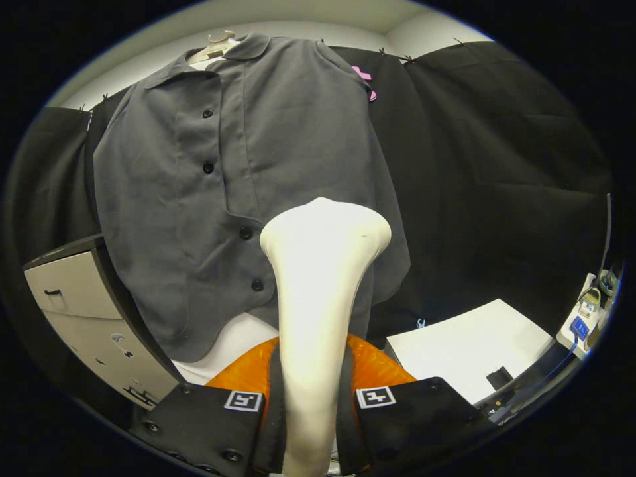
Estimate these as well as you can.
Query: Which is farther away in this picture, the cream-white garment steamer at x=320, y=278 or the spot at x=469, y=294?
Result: The spot at x=469, y=294.
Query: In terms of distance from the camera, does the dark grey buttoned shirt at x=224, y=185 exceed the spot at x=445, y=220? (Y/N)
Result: N.
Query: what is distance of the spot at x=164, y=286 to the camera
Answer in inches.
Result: About 9.4 inches.
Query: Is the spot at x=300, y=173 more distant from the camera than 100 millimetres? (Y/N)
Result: Y.
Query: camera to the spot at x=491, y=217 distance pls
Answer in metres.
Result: About 0.719 metres.
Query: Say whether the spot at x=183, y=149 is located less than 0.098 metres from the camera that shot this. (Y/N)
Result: N.
